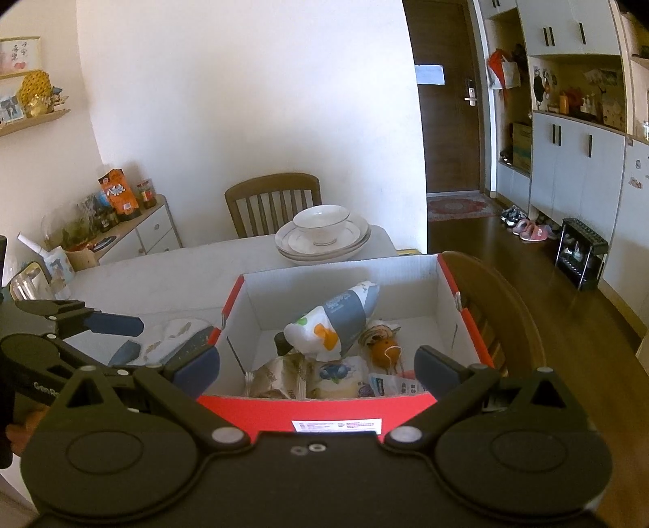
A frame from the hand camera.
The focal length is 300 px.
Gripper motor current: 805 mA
**Can you measure the spot at pixel 179,147 to the point at 336,375? Round it. Spell it out.**
one hundred thirty-five centimetres

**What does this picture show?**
A black gripper is in front of an open red and white box of packaged items on a table in a home, with stacked white dishes behind it and a hallway to the right.

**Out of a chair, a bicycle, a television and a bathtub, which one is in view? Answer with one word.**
Chair

**Depth ordering question: the spot at pixel 145,319 in front of the point at 336,375 relative to the camera?**
no

**The spot at pixel 438,98 or the spot at pixel 248,157: which one is farther away from the camera?**
the spot at pixel 438,98

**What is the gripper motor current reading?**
The gripper motor current is 805 mA.

**Could you estimate how far the spot at pixel 179,147 is from the camera? Round it. Spell it out.**
one hundred twenty-three centimetres

